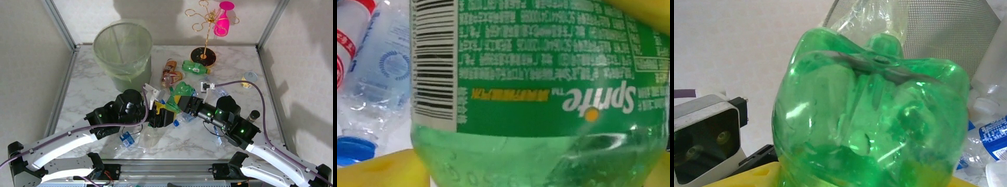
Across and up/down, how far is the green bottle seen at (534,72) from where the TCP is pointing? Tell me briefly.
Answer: Slide 0.000m to the left and 0.041m up.
